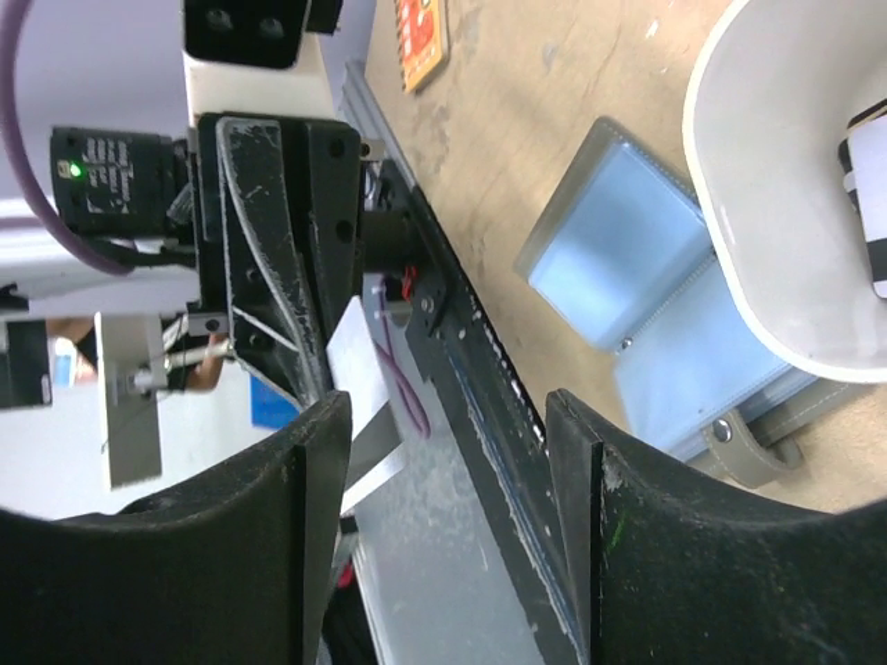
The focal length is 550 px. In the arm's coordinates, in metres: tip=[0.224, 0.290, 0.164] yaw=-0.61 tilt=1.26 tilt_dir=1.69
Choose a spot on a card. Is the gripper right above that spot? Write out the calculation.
Card: at (354, 353)
Going straight down, the gripper lands at: (756, 365)
Error right in the image ≈ -0.043 m
Error up in the image ≈ 0.008 m
Image right, in the arm's axes = (cos(yaw), sin(yaw)) = (cos(-0.61), sin(-0.61)) = (0.820, -0.573)
Image up, in the arm's axes = (-sin(yaw), cos(yaw)) = (0.573, 0.820)
Move = error right × image right + error up × image up = -0.043 × (0.820, -0.573) + 0.008 × (0.573, 0.820) = (-0.031, 0.031) m
New position = tip + move = (0.224, 0.290) + (-0.031, 0.031) = (0.193, 0.321) m
Distance to move = √((-0.031)² + 0.031²) = 0.044 m
Lined up (within 0.02 m)? 0.044 ≥ 0.02, so no
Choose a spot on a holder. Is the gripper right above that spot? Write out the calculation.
Holder: at (652, 305)
Going straight down, the gripper lands at: (756, 365)
Error right in the image ≈ -0.063 m
Error up in the image ≈ 0.021 m
Image right, in the arm's axes = (cos(yaw), sin(yaw)) = (cos(-0.61), sin(-0.61)) = (0.820, -0.573)
Image up, in the arm's axes = (-sin(yaw), cos(yaw)) = (0.573, 0.820)
Move = error right × image right + error up × image up = -0.063 × (0.820, -0.573) + 0.021 × (0.573, 0.820) = (-0.040, 0.053) m
New position = tip + move = (0.224, 0.290) + (-0.040, 0.053) = (0.184, 0.343) m
Distance to move = √((-0.040)² + 0.053²) = 0.066 m
Lined up (within 0.02 m)? 0.066 ≥ 0.02, so no
